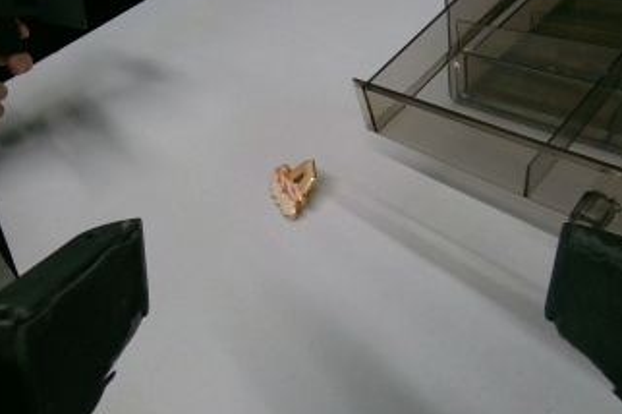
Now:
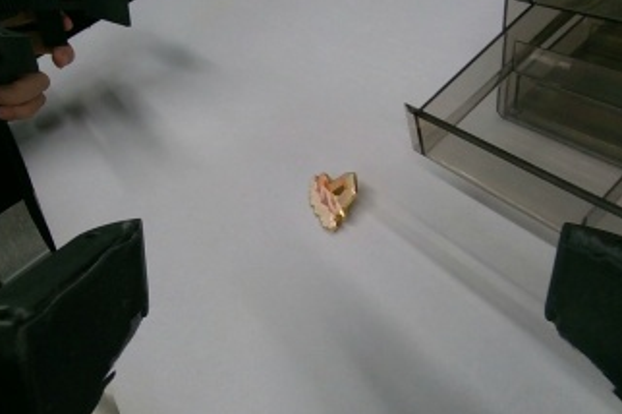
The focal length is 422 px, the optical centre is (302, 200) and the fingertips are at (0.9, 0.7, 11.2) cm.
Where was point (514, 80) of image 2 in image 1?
[462, 62]
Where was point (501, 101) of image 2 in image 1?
[452, 86]
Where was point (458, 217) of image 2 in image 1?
[418, 197]
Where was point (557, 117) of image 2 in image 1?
[508, 97]
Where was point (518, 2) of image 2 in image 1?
out of view
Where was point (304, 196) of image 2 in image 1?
[265, 188]
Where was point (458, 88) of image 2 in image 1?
[406, 62]
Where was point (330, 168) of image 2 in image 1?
[290, 160]
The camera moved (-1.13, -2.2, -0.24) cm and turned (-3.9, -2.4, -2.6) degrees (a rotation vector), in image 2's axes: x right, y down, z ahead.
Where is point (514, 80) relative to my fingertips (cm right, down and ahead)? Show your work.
In image 1: (462, 62)
Lens distortion: small
Corrected for the turn = (462, 62) rotated by (3.9, 2.4, 2.6) degrees = (494, 35)
Parallax in y = 35 − 80 = -45 px
Pixels from centre = 35 − 200 = -165 px
Depth = (focal length × move down − pixels from centre × move ahead) ÷ parallax = (422 × (-2.2) − (-165) × (-0.24)) ÷ (-45) = (-928.4 − 39.6) ÷ (-45) = -968 ÷ (-45) = 21.5 cm
Right of the camera = (x − centre x) × depth ÷ focal length = (514 − 302) × 21.5 ÷ 422 = 10.8 cm
Down from the camera = (y − centre y) × depth ÷ focal length = (80 − 200) × 21.5 ÷ 422 = -6.1 cm
Offset = (right, down, depth) − fingertips = (10.8, -6.1, 21.5) − (0.9, 0.7, 11.2) = (9.9, -6.8, 10.3) cm
Between the fingers? no
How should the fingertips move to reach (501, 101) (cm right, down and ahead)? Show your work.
In image 1: (452, 86)
Lens distortion: small
Corrected for the turn = (452, 86) rotated by (3.9, 2.4, 2.6) degrees = (482, 60)
Parallax in y = 60 − 101 = -41 px
Pixels from centre = 60 − 200 = -140 px
Depth = (focal length × move down − pixels from centre × move ahead) ÷ parallax = (422 × (-2.2) − (-140) × (-0.24)) ÷ (-41) = (-928.4 − 33.6) ÷ (-41) = -962 ÷ (-41) = 23.5 cm
Right of the camera = (x − centre x) × depth ÷ focal length = (501 − 302) × 23.5 ÷ 422 = 11.1 cm
Down from the camera = (y − centre y) × depth ÷ focal length = (101 − 200) × 23.5 ÷ 422 = -5.5 cm
Offset = (right, down, depth) − fingertips = (11.1, -5.5, 23.5) − (0.9, 0.7, 11.2) = (10.2, -6.2, 12.3) cm
Between the fingers? no
